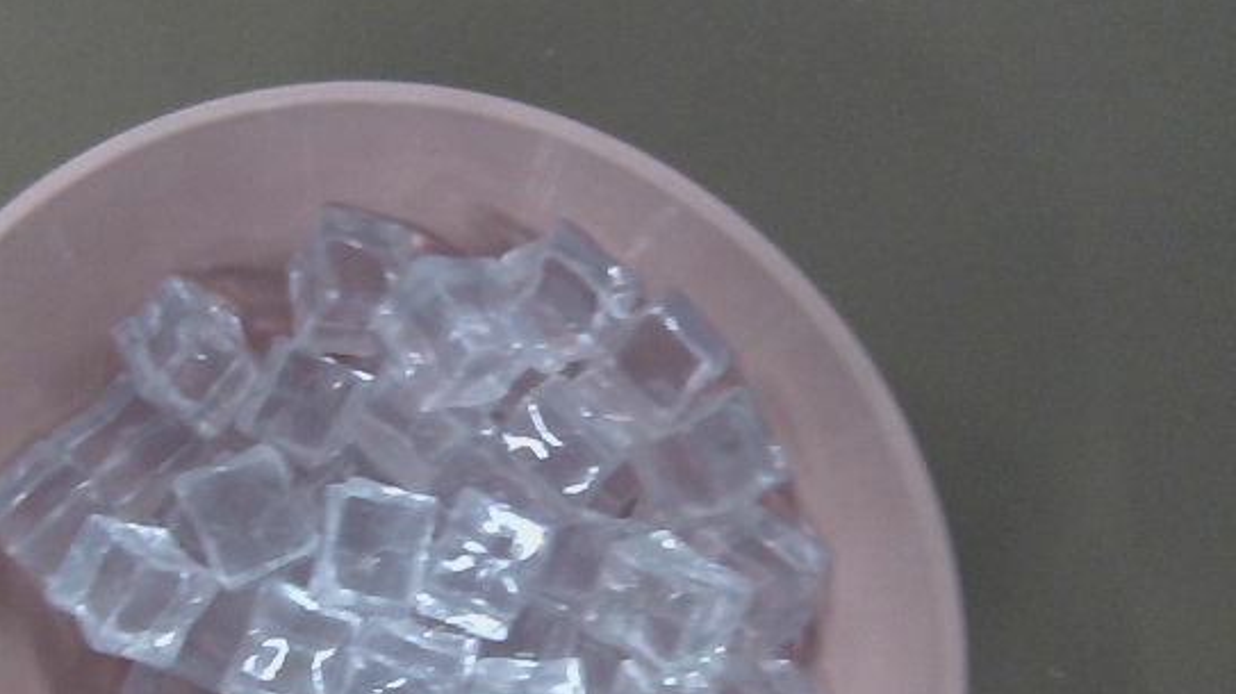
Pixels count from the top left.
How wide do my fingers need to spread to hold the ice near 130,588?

About 2.7 centimeters

